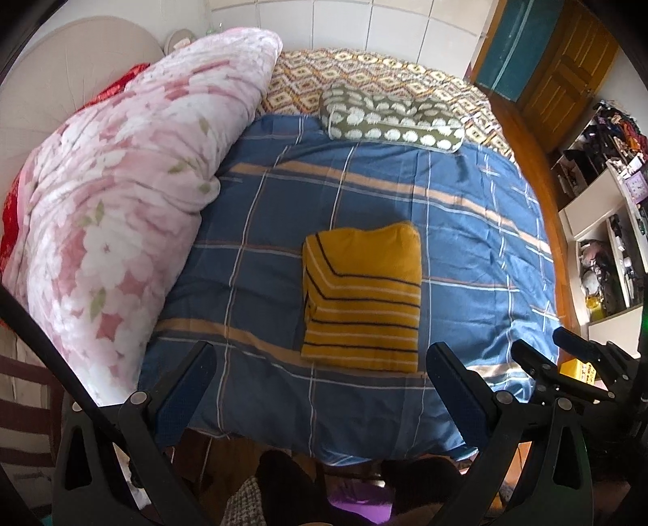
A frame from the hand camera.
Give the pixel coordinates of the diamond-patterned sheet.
(385, 77)
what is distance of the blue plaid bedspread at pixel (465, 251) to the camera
Roughly 53.0cm.
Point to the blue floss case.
This image doesn't seem to have a blue floss case in it.
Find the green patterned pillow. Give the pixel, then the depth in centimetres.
(388, 119), 58.4cm
